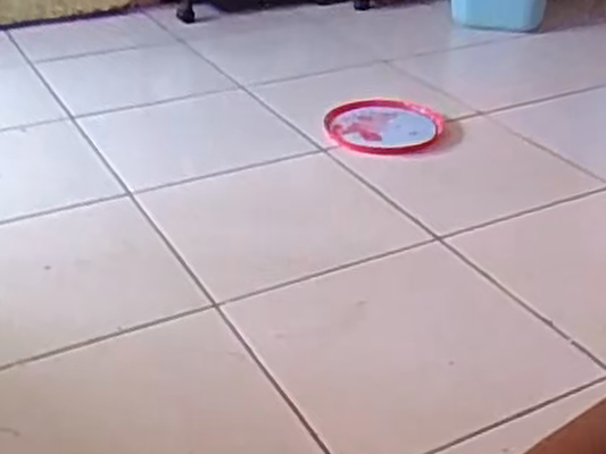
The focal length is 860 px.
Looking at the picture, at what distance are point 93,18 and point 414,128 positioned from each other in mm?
984

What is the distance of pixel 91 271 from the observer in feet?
3.38

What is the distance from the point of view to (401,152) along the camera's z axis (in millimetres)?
1378

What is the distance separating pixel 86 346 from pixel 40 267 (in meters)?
0.18

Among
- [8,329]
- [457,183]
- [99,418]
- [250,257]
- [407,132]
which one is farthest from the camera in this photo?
[407,132]

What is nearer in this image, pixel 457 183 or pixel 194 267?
pixel 194 267

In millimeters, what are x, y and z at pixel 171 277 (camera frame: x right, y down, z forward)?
(-155, 60, 1021)

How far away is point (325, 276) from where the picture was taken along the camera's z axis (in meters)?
1.04

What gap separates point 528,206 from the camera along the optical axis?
1218mm

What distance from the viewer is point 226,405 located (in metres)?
0.84

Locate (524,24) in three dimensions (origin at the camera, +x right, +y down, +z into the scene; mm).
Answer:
(538, -492, 2065)

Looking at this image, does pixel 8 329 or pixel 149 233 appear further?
pixel 149 233

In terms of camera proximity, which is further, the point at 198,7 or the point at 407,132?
the point at 198,7

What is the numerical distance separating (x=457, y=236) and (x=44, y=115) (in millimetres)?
797

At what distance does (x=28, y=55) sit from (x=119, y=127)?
0.45m

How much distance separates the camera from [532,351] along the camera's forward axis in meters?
0.91

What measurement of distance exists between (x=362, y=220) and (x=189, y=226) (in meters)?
0.23

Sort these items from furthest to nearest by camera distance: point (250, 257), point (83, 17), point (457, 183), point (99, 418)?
point (83, 17)
point (457, 183)
point (250, 257)
point (99, 418)

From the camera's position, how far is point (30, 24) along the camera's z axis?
2.01 m

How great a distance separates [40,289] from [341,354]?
14.56 inches

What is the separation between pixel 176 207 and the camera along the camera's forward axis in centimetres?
121.1

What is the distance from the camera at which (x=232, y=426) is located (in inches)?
31.77

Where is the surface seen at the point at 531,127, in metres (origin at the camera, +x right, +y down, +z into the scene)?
(0.453, -0.197, 1.688)
